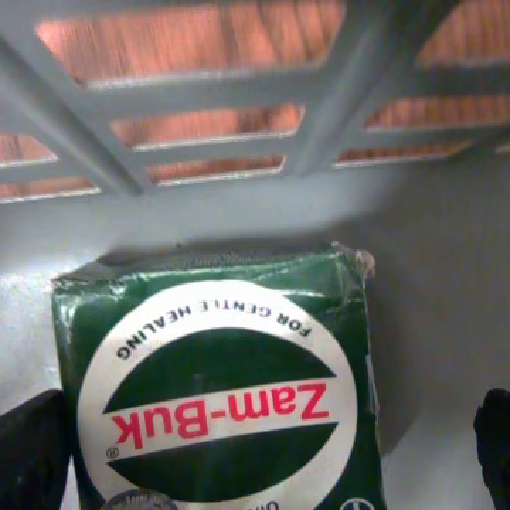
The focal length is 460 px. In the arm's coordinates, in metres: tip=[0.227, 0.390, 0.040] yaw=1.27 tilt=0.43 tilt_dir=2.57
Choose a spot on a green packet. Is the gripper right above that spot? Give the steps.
Green packet: pixel (190, 370)
Where the gripper would land: (266, 418)
Error right in the picture: about -0.015 m
Error up in the picture: about 0.012 m
Picture right, in the arm's axes = (cos(yaw), sin(yaw)) = (cos(1.27), sin(1.27)) = (0.296, 0.955)
Picture up, in the arm's axes = (-sin(yaw), cos(yaw)) = (-0.955, 0.296)
Move = error right * picture right + error up * picture up = -0.015 * (0.296, 0.955) + 0.012 * (-0.955, 0.296) = (-0.016, -0.011) m
Target = tip + move = (0.227, 0.390) + (-0.016, -0.011) = (0.211, 0.379) m
Distance to move = sqrt((-0.016)^2 + (-0.011)^2) = 0.019 m
Lined up (within 0.02 m)? 0.019 < 0.02, so yes
